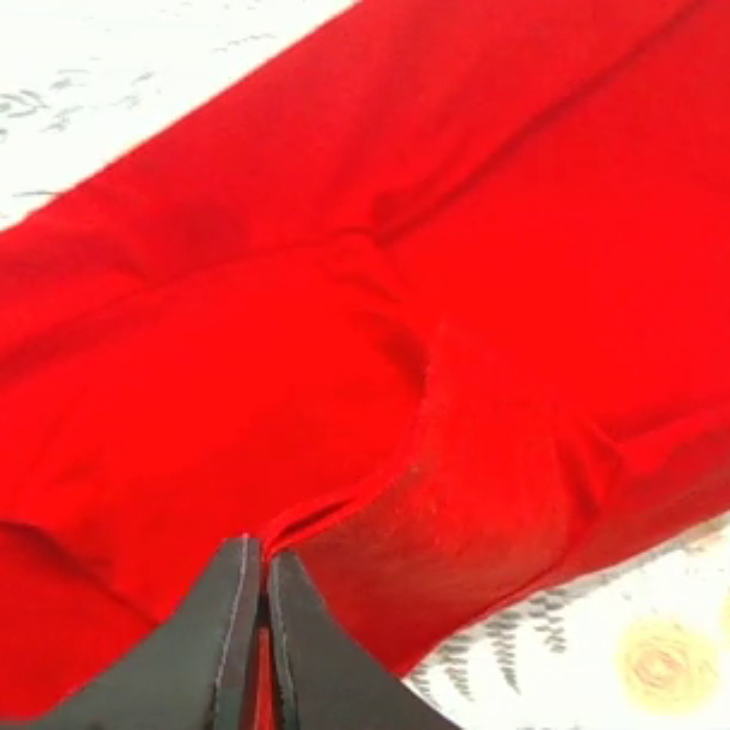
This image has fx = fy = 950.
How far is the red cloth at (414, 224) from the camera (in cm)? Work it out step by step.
Physical size ≈ 25.7 cm
Edges: (323, 30), (578, 573)
Apparent size = √((578 - 323)² + (573 - 30)²) = 600 px
Depth = focal length × physical size / apparent size = 950 × 25.7 / 600 = 40.7 cm
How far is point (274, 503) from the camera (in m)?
0.367
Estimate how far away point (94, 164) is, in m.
0.411
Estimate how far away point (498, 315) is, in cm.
38.3
